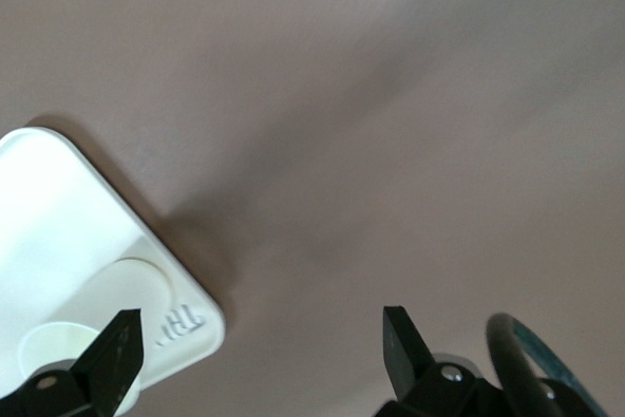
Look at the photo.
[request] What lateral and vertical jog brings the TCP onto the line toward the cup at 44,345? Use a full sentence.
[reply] To aim the arm at the cup at 44,345, jog it 13.5 centimetres left and 5.7 centimetres down.
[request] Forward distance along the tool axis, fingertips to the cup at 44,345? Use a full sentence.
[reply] Depth-wise, along the approach, the cup at 44,345 lies in front of the fingers by 7.4 centimetres.
